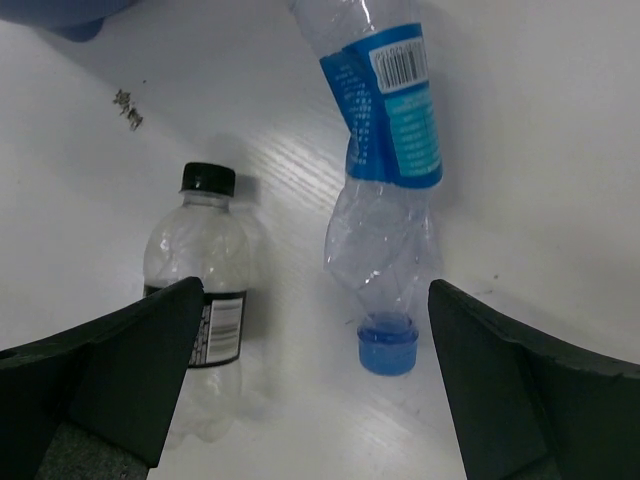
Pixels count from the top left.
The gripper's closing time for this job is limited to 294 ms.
[request] Which of the blue cap at (x=388, y=348) or point (x=204, y=159) is the shorter distance from the camera? Tell me briefly.
[reply] Going with the blue cap at (x=388, y=348).
[request] Judge whether point (x=90, y=213) lies more than 0.18 metres away from the camera.
[reply] Yes.
[request] From where this photo was taken, how far away is point (x=452, y=459)? Tell me briefly.
[reply] I'd estimate 0.231 metres.
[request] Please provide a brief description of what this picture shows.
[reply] The picture shows a gripper's two dark fingers above a pale surface on which two clear plastic bottles lie, with part of a blue object at the upper left.
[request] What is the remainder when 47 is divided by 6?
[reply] The remainder is 5.
[request] Looking at this photo, would you say point (x=60, y=388) is nearer to the camera than point (x=488, y=186)?
[reply] Yes.
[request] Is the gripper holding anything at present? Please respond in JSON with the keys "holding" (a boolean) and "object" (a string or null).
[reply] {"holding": false, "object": null}
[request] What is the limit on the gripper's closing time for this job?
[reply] The closing time is limited to 294 ms.
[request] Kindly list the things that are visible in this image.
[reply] Two plastic bottles, two dark gripper fingers, part of a blue object, and some small debris on a pale surface are visible.
